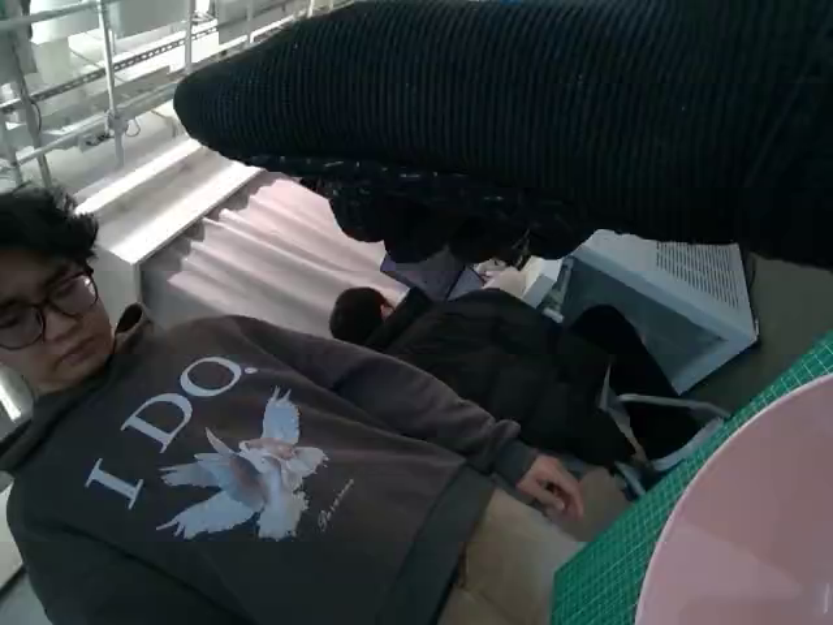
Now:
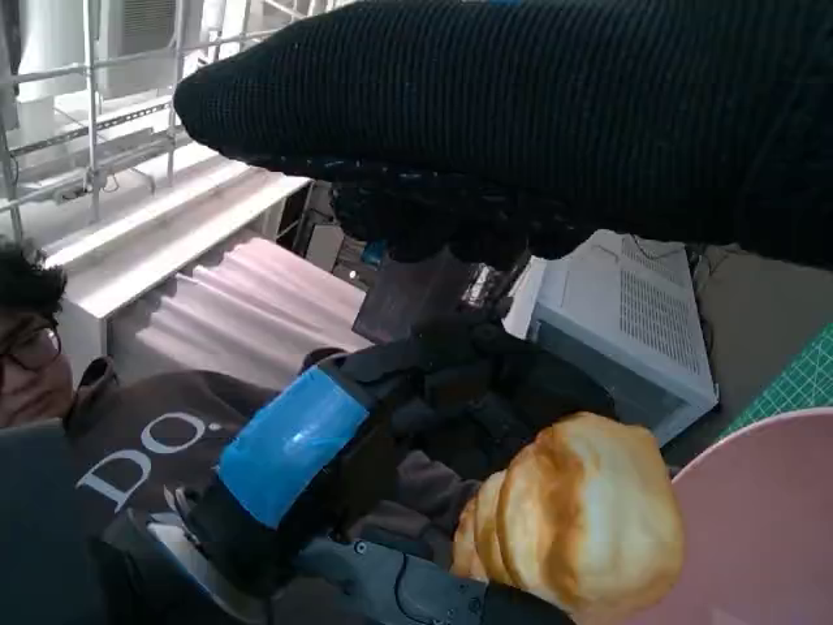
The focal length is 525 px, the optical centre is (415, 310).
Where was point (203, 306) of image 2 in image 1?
[232, 250]
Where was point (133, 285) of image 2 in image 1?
[162, 231]
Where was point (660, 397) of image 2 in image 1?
[696, 335]
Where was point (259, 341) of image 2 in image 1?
[288, 284]
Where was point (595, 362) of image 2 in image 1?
[629, 300]
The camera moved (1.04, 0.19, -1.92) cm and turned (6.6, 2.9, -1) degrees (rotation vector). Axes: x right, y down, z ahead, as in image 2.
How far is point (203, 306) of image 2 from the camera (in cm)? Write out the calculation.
Same point in image 1: (232, 250)
Lens distortion: small
Corrected for the turn = (232, 250) rotated by (-6.6, -2.9, 1) degrees = (204, 307)
Disparity in x = 204 - 203 = 1 px, too small to triangulate
Estimated depth: about 365.7 cm
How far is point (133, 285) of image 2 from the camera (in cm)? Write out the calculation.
Same point in image 1: (162, 231)
Lens distortion: small
Corrected for the turn = (162, 231) rotated by (-6.6, -2.9, 1) degrees = (132, 286)
Disparity in x = 132 - 133 = -1 px, too small to triangulate
Estimated depth: about 340.7 cm
